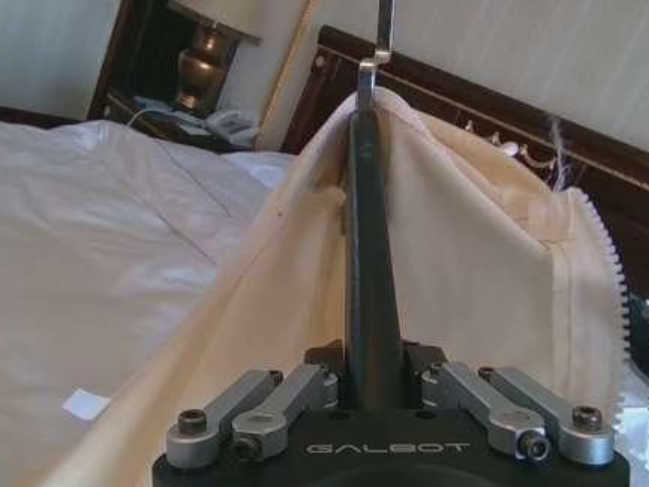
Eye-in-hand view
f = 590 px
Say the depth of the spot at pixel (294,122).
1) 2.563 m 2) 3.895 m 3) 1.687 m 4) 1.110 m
1)
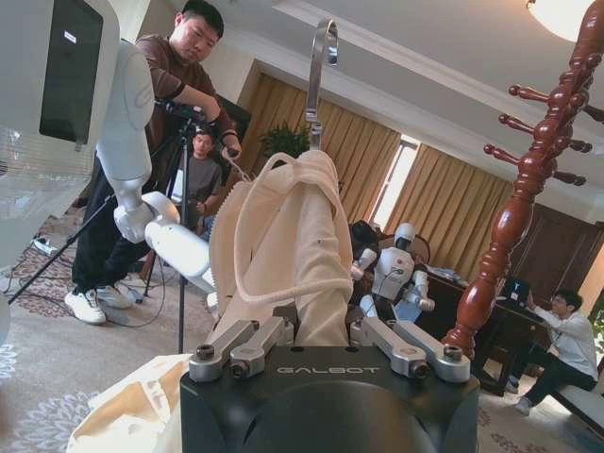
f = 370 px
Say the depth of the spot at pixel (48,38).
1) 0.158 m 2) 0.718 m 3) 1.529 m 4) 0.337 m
4)
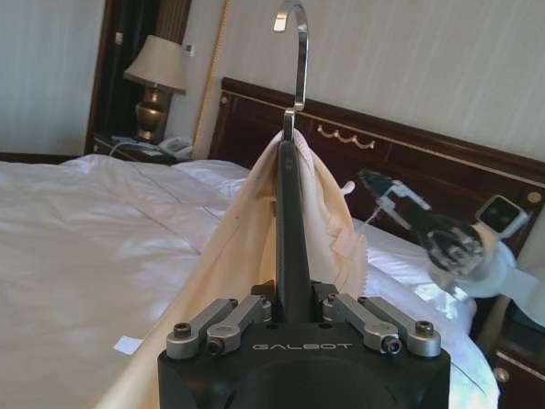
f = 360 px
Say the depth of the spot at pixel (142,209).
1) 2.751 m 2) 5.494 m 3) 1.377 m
3)
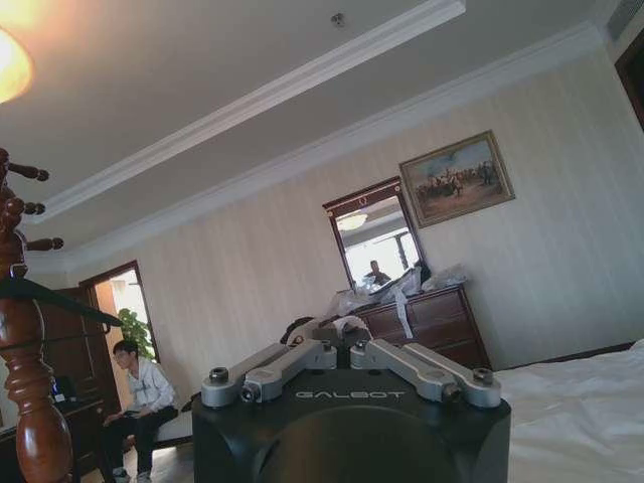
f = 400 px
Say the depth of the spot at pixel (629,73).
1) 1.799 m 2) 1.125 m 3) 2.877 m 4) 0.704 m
3)
